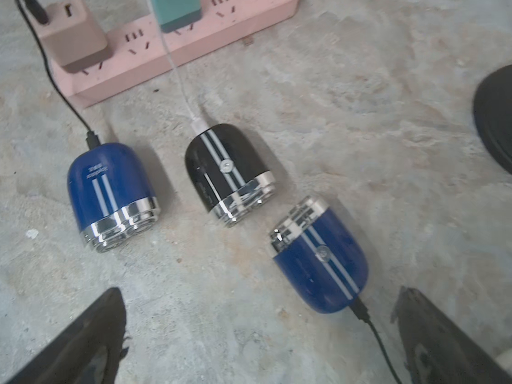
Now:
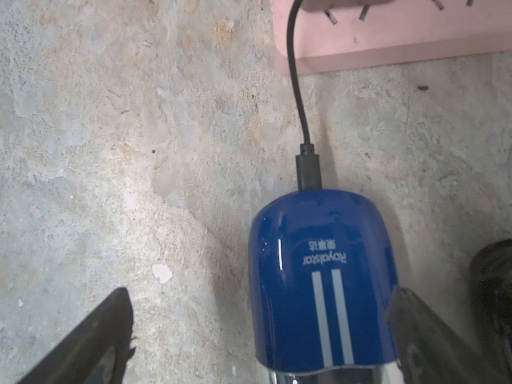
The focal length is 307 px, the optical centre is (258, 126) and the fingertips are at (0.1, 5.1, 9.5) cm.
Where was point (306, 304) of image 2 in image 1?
[91, 194]
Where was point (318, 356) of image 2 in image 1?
[101, 213]
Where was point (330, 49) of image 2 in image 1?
[86, 86]
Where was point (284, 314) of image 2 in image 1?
[81, 203]
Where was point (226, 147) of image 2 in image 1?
[57, 155]
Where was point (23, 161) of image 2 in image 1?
out of view
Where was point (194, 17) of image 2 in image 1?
[26, 97]
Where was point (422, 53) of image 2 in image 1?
[144, 75]
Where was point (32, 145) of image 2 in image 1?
out of view
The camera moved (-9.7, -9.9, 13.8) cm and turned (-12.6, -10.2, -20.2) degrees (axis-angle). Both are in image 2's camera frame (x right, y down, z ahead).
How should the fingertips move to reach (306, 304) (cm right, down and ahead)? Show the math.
In image 1: (91, 194)
Lens distortion: small
Without the rotation = (91, 194) rotated by (12.6, 10.2, 20.2) degrees = (155, 77)
Parallax in y = 77 - 304 = -227 px
Pixels from centre = 77 - 126 = -49 px
Depth = (focal length × move down - pixels from centre × move ahead) / parallax = (307 × (-9.9) - (-49) × 13.8) / (-227) = (-3039.3 - (-676.2)) / (-227) = -2363.1 / (-227) = 10.4 cm
Right of the camera ≈ 1.6 cm
Down from the camera ≈ 5.6 cm
From the fingertips = (right, down, depth) - fingertips = (1.6, 5.6, 10.4) - (0.1, 5.1, 9.5) = (1.5, 0.5, 0.9) cm
Would the fingertips close on that exact spot? maybe
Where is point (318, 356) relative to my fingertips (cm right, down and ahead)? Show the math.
In image 1: (101, 213)
Lens distortion: small
Without the rotation = (101, 213) rotated by (12.6, 10.2, 20.2) degrees = (159, 96)
Parallax in y = 96 - 356 = -260 px
Pixels from centre = 96 - 126 = -30 px
Depth = (focal length × move down - pixels from centre × move ahead) / parallax = (307 × (-9.9) - (-30) × 13.8) / (-260) = (-3039.3 - (-414)) / (-260) = -2625.3 / (-260) = 10.1 cm
Right of the camera ≈ 2.0 cm
Down from the camera ≈ 7.0 cm
From the fingertips = (right, down, depth) - fingertips = (2.0, 7.0, 10.1) - (0.1, 5.1, 9.5) = (1.9, 1.9, 0.6) cm
Would the fingertips close on that exact spot? no
